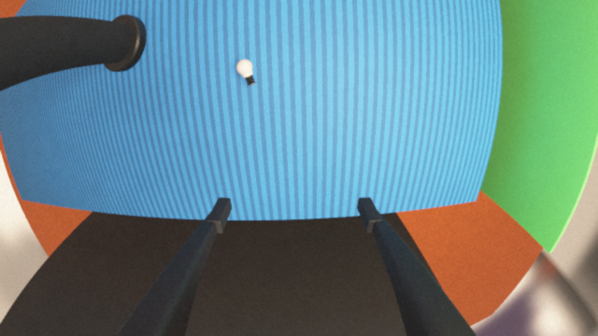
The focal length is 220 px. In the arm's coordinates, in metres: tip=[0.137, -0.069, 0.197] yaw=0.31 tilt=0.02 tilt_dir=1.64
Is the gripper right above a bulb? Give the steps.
Bulb: pixel (246, 71)
Going straight down, the gripper lands at: (293, 120)
Offset right in the image ~ -0.057 m
Offset up in the image ~ 0.068 m
Image right, in the arm's axes = (cos(yaw), sin(yaw)) = (cos(0.31), sin(0.31)) = (0.952, 0.305)
Image up, in the arm's axes = (-sin(yaw), cos(yaw)) = (-0.305, 0.952)
Move = offset right * image right + offset up * image up = -0.057 * (0.952, 0.305) + 0.068 * (-0.305, 0.952) = (-0.075, 0.047) m
Goal = tip + move = (0.137, -0.069) + (-0.075, 0.047) = (0.062, -0.022) m
Distance to move = sqrt((-0.075)**2 + 0.047**2) = 0.089 m
Lined up (within 0.02 m)? 0.089 >= 0.02, so no
